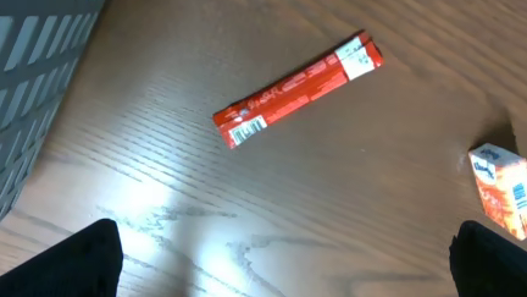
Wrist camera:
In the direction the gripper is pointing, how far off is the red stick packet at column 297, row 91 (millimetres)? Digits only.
248
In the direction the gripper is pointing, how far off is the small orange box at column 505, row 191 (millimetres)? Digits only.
205
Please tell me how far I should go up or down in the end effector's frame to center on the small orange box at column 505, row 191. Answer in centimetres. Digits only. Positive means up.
-15
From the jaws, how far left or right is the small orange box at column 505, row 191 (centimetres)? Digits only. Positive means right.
20
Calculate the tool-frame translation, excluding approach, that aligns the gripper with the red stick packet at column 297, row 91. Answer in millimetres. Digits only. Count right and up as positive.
12, -74
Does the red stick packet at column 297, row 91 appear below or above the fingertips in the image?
above
